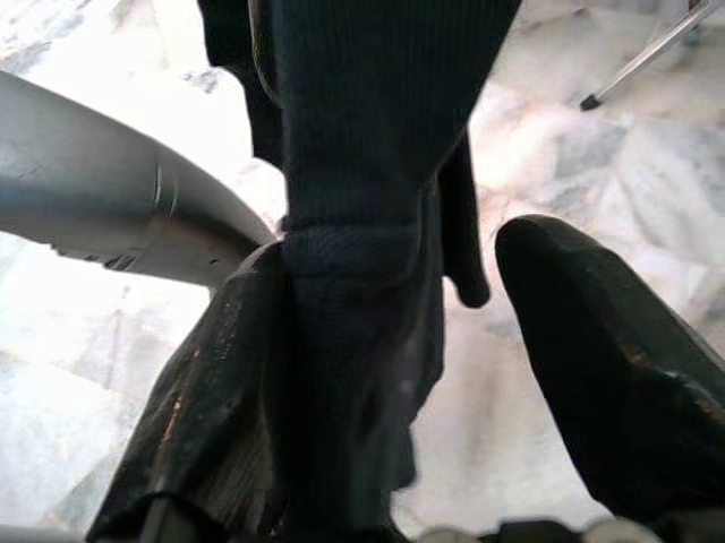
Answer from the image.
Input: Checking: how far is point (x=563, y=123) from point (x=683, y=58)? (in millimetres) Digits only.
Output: 328
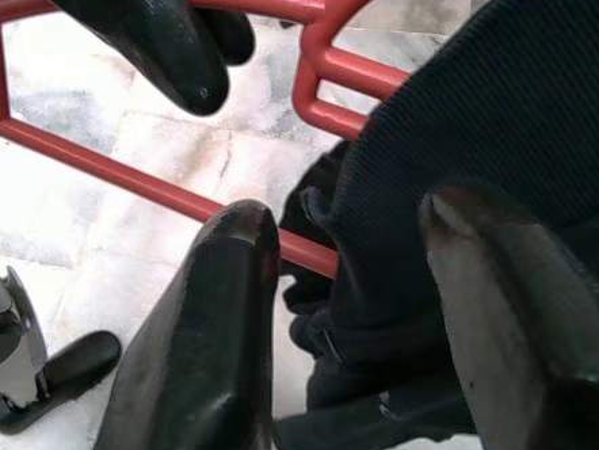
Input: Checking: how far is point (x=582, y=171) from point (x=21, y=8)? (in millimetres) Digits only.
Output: 148
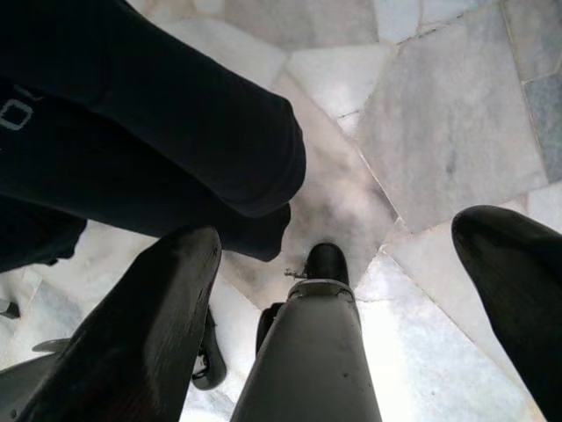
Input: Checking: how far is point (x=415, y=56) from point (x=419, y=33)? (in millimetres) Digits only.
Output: 38
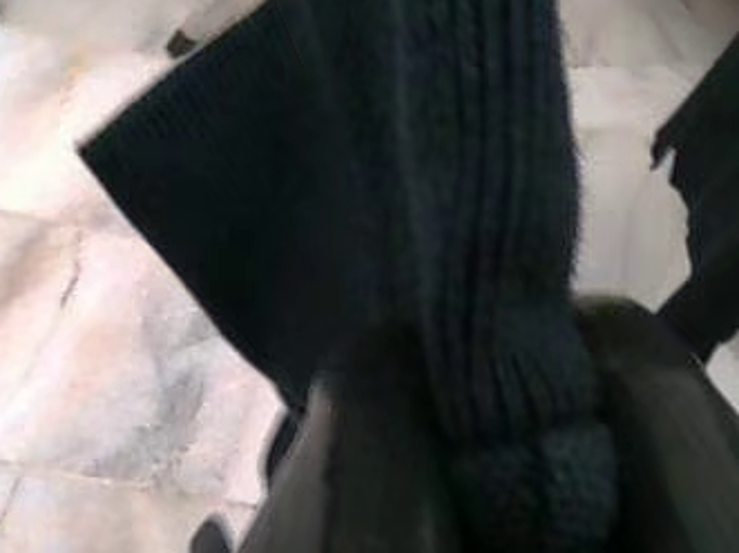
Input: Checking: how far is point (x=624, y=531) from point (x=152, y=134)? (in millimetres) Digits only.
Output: 87
